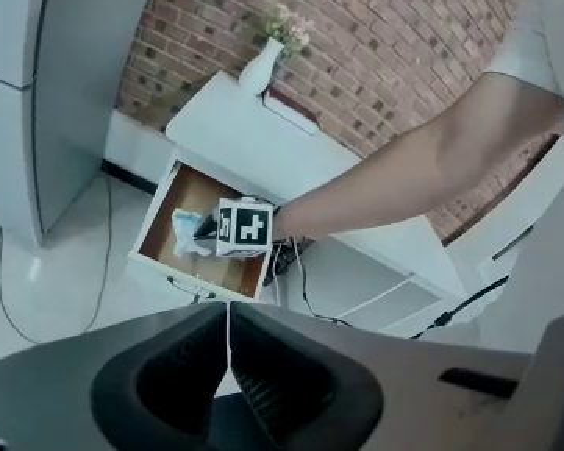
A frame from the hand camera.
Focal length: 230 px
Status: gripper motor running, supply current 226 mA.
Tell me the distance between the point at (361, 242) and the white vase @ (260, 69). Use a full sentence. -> The direct distance between the point at (361, 242) and the white vase @ (260, 69) works out to 703 mm.
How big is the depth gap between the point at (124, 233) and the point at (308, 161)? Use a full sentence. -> The point at (124, 233) sits deeper in the scene than the point at (308, 161), by 265 mm.
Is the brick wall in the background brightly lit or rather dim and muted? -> Rather dim and muted
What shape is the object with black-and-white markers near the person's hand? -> It is shaped like a cube.
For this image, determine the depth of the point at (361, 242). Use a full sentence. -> The range from the camera to the point at (361, 242) is 674 mm.
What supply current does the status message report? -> The reported supply current is 226 mA.
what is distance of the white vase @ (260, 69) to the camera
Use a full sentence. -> The camera is separated from the white vase @ (260, 69) by 772 mm.
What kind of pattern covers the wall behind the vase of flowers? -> A brick pattern
